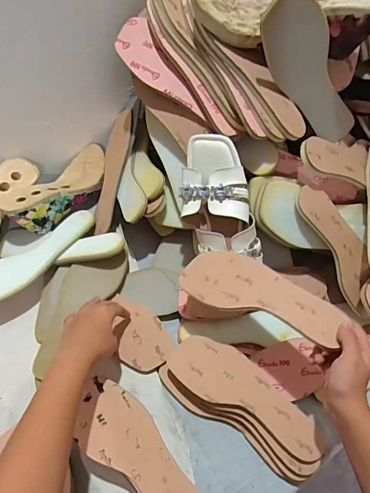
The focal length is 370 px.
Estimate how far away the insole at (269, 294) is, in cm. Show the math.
Edges: (179, 280), (350, 318)
Real size ≈ 23.0 cm
Size in the image = sqrt((350 - 179)^2 + (318 - 280)^2) = 175 px
Depth = focal length * real size / size in the image = 370 * 23.0 / 175 = 48.6 cm
